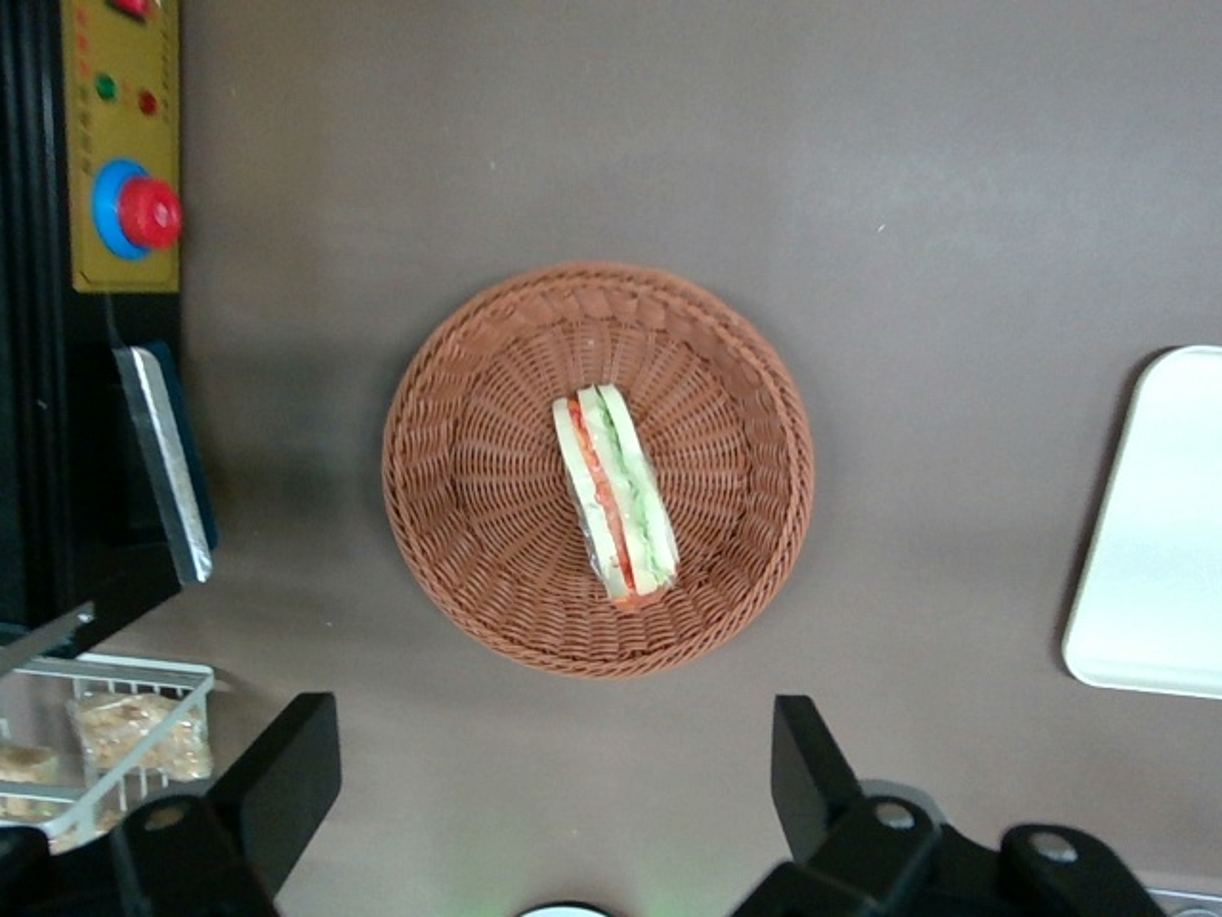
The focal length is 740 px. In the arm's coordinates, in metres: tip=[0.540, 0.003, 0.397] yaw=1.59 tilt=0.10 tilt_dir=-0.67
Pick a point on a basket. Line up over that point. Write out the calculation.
Basket: pixel (478, 394)
Spot straight below the gripper: (626, 421)
Offset right in the picture: about -0.109 m
Offset up in the picture: about 0.015 m
Picture right, in the arm's axes = (cos(yaw), sin(yaw)) = (cos(1.59), sin(1.59)) = (-0.019, 1.000)
Picture up, in the arm's axes = (-sin(yaw), cos(yaw)) = (-1.000, -0.019)
Move = offset right * picture right + offset up * picture up = -0.109 * (-0.019, 1.000) + 0.015 * (-1.000, -0.019) = (-0.013, -0.109) m
Target = tip + move = (0.540, 0.003) + (-0.013, -0.109) = (0.527, -0.106) m
Length of the move = sqrt((-0.013)^2 + (-0.109)^2) = 0.110 m
Lined up already (within 0.02 m)? 0.110 >= 0.02, so no
